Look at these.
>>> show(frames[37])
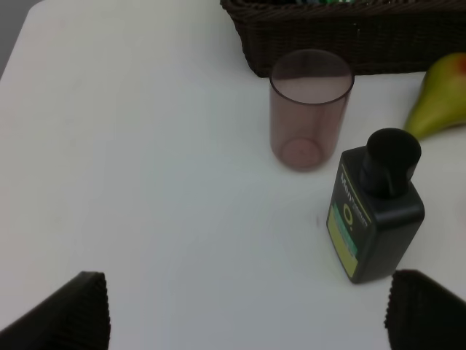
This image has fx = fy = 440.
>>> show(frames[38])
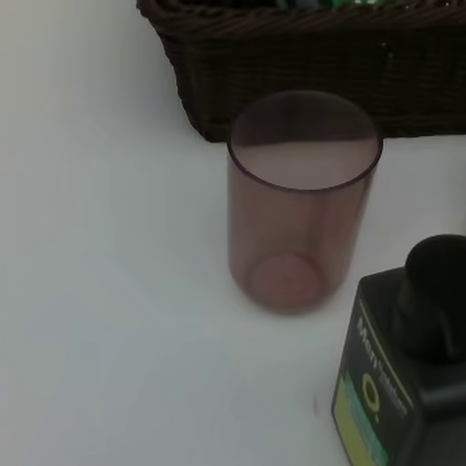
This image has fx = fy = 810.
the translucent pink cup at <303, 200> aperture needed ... 6.2cm.
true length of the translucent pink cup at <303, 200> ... 10.6cm.
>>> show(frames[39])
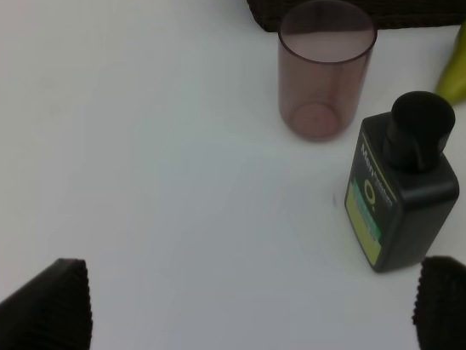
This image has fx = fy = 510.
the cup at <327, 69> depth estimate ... 33.7cm.
